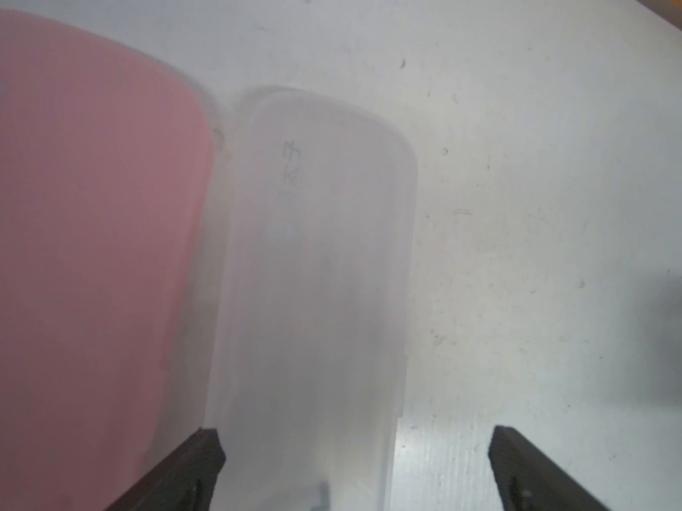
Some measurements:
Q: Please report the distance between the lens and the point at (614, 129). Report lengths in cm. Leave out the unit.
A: 21.3
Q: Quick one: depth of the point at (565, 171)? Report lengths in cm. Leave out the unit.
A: 19.4
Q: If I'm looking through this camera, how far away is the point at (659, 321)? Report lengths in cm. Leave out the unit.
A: 21.3
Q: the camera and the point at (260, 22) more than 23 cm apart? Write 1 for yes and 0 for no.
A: 0
